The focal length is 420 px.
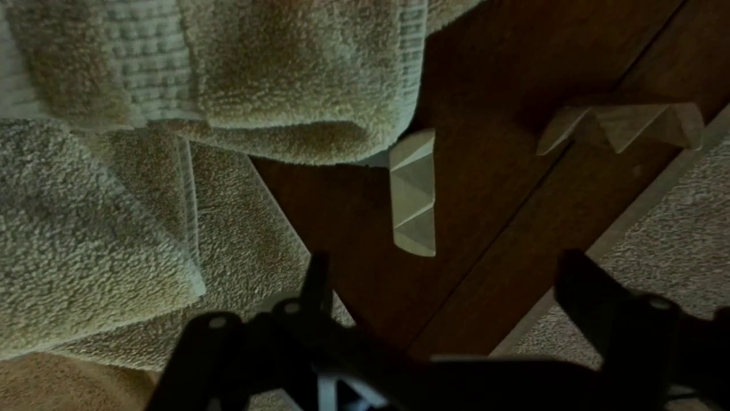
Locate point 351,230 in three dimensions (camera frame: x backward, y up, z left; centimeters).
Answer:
(-25.9, -1.4, 1.0)

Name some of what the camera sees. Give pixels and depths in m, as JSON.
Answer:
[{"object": "paler block", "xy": [413, 197], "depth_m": 0.219}]

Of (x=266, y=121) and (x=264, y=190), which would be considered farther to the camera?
(x=264, y=190)

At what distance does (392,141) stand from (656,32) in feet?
0.436

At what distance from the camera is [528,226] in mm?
250

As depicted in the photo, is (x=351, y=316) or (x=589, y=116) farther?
(x=351, y=316)

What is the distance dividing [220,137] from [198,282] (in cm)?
7.9

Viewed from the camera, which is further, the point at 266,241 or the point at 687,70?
the point at 266,241

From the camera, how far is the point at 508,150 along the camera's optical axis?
0.228 meters

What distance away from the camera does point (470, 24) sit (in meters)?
0.198

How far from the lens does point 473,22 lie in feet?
0.650

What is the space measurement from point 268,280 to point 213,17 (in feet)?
0.540

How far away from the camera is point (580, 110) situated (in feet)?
0.635

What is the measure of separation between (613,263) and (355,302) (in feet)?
0.538

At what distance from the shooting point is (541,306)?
0.276 metres

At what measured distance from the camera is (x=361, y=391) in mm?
83

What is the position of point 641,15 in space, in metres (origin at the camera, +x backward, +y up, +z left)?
(-0.192, 0.088, -0.125)

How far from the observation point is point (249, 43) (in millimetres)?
150
